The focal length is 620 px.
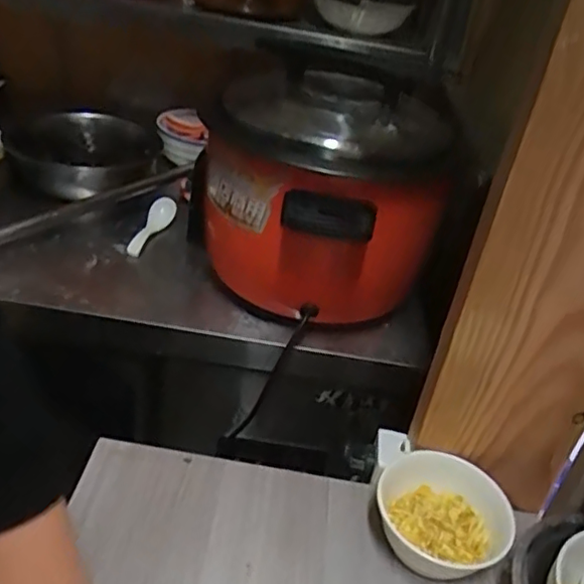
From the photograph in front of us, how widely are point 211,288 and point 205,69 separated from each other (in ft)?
1.395

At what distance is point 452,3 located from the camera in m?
1.021

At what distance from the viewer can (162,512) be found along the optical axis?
580 millimetres

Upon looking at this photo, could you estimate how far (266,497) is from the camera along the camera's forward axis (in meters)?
0.608

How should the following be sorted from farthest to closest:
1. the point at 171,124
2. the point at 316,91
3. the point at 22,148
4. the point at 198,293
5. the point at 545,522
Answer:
the point at 171,124, the point at 22,148, the point at 198,293, the point at 316,91, the point at 545,522

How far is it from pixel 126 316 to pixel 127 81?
64.9 cm

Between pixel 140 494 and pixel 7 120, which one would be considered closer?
pixel 140 494

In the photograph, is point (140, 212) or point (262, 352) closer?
point (262, 352)

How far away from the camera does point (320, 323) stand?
777mm

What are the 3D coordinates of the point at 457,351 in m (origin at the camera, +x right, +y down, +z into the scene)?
(0.151, 0.055, 0.570)

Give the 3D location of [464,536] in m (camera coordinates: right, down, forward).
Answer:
(0.159, 0.225, 0.575)

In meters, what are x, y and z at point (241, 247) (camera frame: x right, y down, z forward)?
(-0.063, -0.056, 0.779)

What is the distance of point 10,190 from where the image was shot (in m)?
0.910

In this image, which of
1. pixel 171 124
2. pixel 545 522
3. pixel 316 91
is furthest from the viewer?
pixel 171 124

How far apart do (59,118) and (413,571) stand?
85.5 centimetres

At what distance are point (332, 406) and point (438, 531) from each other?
0.893ft

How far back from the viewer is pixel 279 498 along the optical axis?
61.0cm

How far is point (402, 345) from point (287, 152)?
29.3 cm

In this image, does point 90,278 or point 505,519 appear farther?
point 90,278

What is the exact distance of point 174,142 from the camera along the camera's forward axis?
1.067m

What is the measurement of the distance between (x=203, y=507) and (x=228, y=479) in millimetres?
41

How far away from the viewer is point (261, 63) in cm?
75.3

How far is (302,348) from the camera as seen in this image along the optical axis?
77.1cm
